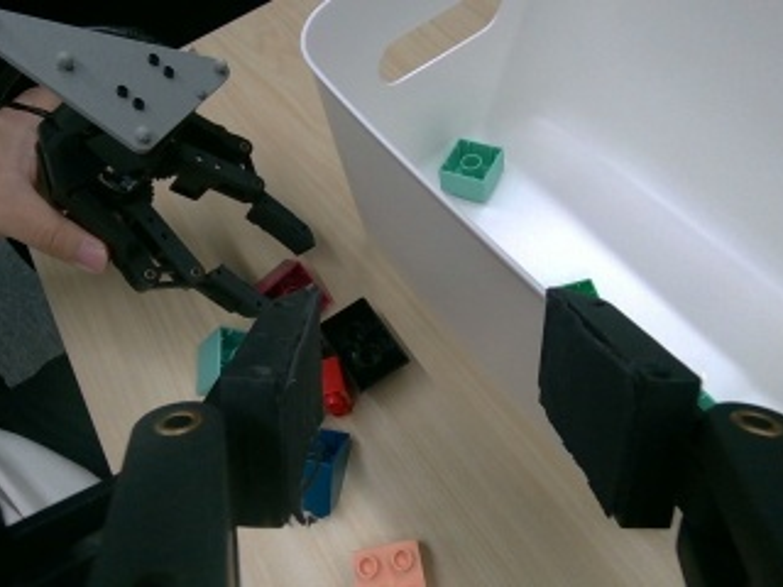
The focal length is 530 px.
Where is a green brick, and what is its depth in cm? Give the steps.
Pixel: (471, 169)
Opposite edges: (444, 164), (501, 178)
Apparent size = √((501 - 444)² + (178 - 164)²) = 59 px
Real size ≈ 3.7 cm
Distance = focal length · real size / apparent size = 530 · 3.7 / 59 = 33.2 cm
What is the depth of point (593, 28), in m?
0.302
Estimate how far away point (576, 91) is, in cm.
33.9
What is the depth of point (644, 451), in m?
0.073
